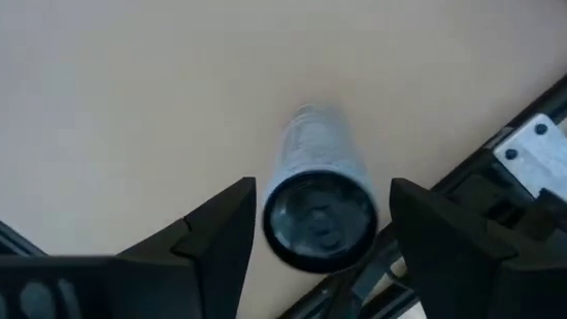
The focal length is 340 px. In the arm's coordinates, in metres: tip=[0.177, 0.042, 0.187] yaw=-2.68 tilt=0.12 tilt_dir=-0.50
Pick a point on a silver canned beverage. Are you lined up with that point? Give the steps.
Silver canned beverage: at (318, 209)
Where the gripper would land: (325, 156)
Gap right in the picture ≈ -0.004 m
Gap up in the picture ≈ -0.021 m
Picture right, in the arm's axes = (cos(yaw), sin(yaw)) = (cos(-2.68), sin(-2.68)) = (-0.895, -0.445)
Picture up, in the arm's axes = (-sin(yaw), cos(yaw)) = (0.445, -0.895)
Move = gap right × picture right + gap up × picture up = -0.004 × (-0.895, -0.445) + (-0.021) × (0.445, -0.895) = (-0.006, 0.021) m
Target = tip + move = (0.177, 0.042) + (-0.006, 0.021) = (0.171, 0.063) m
Distance to move = √((-0.006)² + 0.021²) = 0.022 m
Lined up (within 0.02 m)? 0.022 ≥ 0.02, so no
